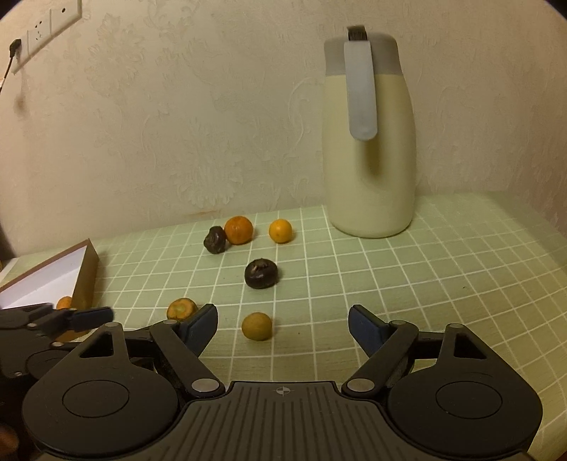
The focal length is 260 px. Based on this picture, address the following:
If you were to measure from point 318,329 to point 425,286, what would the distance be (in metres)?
0.132

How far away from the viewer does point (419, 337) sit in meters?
0.082

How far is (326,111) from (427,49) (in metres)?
0.252

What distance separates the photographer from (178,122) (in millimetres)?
398

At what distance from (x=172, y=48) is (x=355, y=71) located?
31.6 centimetres

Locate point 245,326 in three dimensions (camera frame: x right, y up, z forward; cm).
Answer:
(-3.5, -7.7, 24.0)

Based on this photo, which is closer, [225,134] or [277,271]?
[277,271]

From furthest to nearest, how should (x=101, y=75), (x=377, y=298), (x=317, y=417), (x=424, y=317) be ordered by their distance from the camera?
(x=101, y=75)
(x=377, y=298)
(x=424, y=317)
(x=317, y=417)

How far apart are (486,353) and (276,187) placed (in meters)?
0.434

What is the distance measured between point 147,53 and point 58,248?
51.4cm

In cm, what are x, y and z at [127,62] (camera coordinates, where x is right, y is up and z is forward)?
(-27.3, 31.9, 32.6)

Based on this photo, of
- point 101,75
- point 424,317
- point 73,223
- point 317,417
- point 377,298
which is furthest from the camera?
point 73,223

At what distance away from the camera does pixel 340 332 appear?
0.240 metres

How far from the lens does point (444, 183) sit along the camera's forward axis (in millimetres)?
447

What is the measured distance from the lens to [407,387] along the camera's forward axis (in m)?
0.053

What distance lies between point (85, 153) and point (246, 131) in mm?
344

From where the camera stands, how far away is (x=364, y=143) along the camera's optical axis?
28.1 centimetres

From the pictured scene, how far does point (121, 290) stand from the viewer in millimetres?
337

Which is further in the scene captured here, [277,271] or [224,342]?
[277,271]

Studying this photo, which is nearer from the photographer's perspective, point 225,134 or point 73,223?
point 225,134

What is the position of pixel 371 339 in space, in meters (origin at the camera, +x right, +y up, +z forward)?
(0.038, -0.040, 0.103)

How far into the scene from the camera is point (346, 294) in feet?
0.917

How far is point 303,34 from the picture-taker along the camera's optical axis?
12.56 inches
